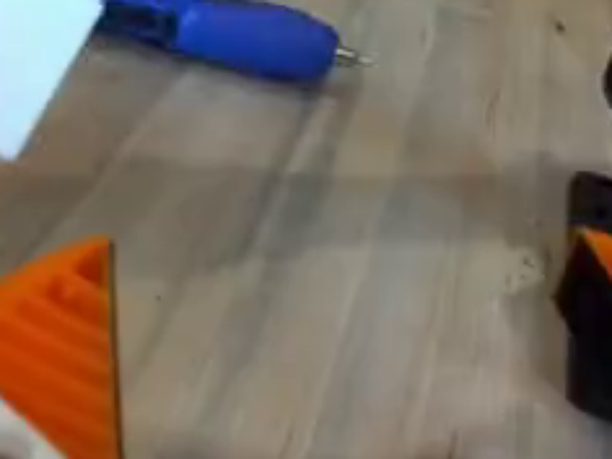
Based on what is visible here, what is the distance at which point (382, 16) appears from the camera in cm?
75.8

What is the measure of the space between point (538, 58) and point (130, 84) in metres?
0.328

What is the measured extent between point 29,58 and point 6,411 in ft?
0.478

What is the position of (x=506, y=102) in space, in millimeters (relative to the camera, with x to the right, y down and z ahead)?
(133, -87, 679)

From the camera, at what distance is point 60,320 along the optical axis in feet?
0.531

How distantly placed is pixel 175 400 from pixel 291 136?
9.30 inches

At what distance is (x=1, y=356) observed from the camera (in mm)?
152

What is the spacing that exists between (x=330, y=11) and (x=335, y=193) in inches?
9.88

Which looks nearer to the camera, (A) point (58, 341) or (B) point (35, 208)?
(A) point (58, 341)

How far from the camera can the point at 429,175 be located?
1.898 feet

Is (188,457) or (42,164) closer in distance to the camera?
(188,457)

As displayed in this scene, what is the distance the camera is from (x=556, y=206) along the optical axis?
0.581 m

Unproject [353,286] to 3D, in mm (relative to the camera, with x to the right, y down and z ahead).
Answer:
(22, 28, 474)

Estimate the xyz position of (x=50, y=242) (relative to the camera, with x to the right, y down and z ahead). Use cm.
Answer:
(-12.3, 0.6, 44.4)

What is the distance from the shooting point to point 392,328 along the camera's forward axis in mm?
456

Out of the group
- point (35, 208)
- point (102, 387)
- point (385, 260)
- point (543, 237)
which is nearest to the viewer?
point (102, 387)

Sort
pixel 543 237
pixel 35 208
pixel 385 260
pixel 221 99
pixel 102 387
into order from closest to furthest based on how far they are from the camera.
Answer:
1. pixel 102 387
2. pixel 35 208
3. pixel 385 260
4. pixel 543 237
5. pixel 221 99

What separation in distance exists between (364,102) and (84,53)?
187 mm

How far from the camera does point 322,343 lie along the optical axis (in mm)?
436

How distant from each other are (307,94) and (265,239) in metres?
0.169

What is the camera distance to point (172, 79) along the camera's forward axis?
60.4 cm

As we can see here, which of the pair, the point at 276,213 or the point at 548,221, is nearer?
the point at 276,213

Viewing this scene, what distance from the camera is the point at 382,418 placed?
1.338ft
